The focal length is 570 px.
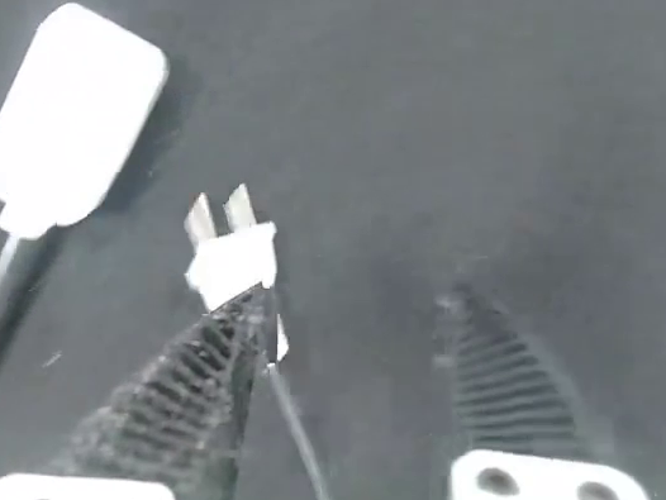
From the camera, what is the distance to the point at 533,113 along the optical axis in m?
0.190

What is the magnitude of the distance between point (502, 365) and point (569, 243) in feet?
0.363

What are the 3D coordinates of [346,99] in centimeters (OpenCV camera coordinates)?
(0.4, -4.7, 17.8)

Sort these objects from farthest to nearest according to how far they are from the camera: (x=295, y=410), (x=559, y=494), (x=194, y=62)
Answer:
(x=295, y=410) > (x=194, y=62) > (x=559, y=494)

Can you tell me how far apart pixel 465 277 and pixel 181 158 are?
9.9cm

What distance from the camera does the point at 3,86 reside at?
159mm

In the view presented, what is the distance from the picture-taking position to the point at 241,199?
0.176 m

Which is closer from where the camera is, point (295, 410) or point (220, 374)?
point (220, 374)

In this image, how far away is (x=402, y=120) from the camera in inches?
7.16

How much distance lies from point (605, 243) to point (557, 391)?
12.2 cm

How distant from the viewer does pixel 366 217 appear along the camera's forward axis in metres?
0.184

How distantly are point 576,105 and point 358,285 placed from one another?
94 mm

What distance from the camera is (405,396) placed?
0.195 m

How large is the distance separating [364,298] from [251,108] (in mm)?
70

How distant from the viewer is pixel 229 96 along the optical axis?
0.171 m

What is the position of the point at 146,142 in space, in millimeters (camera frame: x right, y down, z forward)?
(-55, -32, 168)

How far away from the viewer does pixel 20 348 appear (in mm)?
170

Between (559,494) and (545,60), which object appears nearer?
(559,494)

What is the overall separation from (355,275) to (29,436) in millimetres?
109

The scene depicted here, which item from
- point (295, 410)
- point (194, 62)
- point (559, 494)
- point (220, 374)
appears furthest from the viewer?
point (295, 410)

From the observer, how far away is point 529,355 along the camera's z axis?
10.5 cm

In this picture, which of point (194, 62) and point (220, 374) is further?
point (194, 62)

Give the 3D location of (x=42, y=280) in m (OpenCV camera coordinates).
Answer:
(-0.085, 0.009, 0.168)
